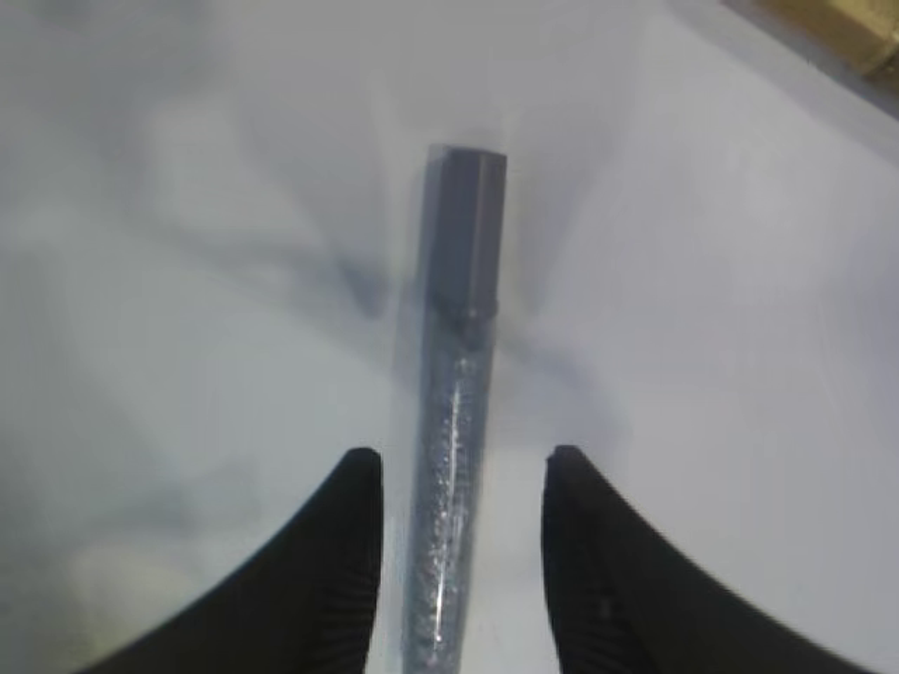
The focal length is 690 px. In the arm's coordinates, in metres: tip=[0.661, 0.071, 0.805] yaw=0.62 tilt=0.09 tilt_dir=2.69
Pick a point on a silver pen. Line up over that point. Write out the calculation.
Silver pen: at (457, 465)
Where the gripper would land: (467, 421)
Gap right in the image ≈ -0.002 m
Gap up in the image ≈ -0.011 m
Image right, in the arm's axes = (cos(yaw), sin(yaw)) = (cos(0.62), sin(0.62)) = (0.814, 0.581)
Image up, in the arm's axes = (-sin(yaw), cos(yaw)) = (-0.581, 0.814)
Move = gap right × image right + gap up × image up = -0.002 × (0.814, 0.581) + (-0.011) × (-0.581, 0.814) = (0.005, -0.010) m
New position = tip + move = (0.661, 0.071) + (0.005, -0.010) = (0.666, 0.061) m
Length of the move = √(0.005² + (-0.010)²) = 0.011 m
Lined up before moving (within 0.02 m)? 0.011 < 0.02, so yes
